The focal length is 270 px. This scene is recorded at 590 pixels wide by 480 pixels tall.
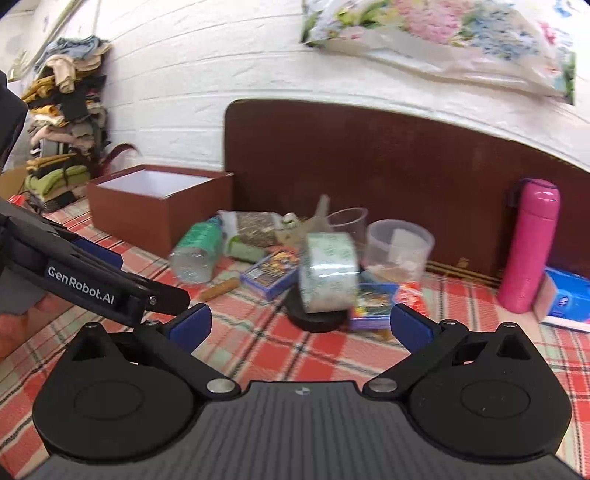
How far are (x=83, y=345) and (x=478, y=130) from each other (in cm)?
46.5

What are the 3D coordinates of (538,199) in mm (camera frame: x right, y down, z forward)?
(312, -53, 265)

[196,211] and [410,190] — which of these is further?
[196,211]

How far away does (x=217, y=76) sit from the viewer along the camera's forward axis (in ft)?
1.553

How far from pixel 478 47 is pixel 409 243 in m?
0.320

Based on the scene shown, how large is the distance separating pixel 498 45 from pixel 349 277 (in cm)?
38.6

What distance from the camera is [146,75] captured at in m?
0.533

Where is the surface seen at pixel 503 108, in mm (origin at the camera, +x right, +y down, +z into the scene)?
(315, -206, 313)

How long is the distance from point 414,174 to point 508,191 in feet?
0.520

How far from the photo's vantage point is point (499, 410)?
0.039 meters

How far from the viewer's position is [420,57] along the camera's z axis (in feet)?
1.041

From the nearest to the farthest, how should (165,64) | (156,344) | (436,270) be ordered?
(156,344) < (436,270) < (165,64)

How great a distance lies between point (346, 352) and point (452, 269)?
256 mm

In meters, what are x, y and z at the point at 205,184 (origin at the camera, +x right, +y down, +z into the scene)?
(-0.168, -0.095, 0.447)

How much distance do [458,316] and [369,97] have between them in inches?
14.07

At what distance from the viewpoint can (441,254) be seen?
0.418 meters

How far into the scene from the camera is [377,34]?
12.31 inches

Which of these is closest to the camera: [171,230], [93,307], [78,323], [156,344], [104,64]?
[156,344]

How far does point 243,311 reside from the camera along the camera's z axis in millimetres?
330

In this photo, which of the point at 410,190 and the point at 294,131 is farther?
the point at 294,131

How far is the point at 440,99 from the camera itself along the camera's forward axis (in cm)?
35.3

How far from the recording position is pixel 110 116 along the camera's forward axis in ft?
2.081

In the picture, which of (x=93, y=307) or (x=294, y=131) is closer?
(x=93, y=307)
